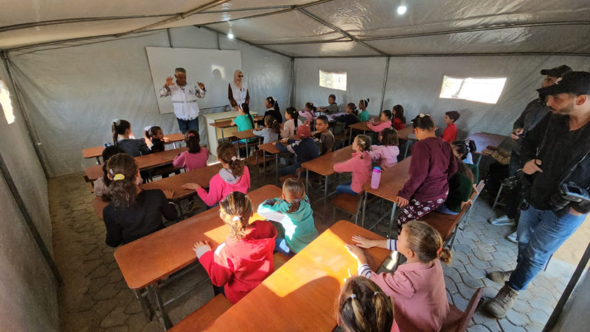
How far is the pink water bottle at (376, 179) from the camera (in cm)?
229.9
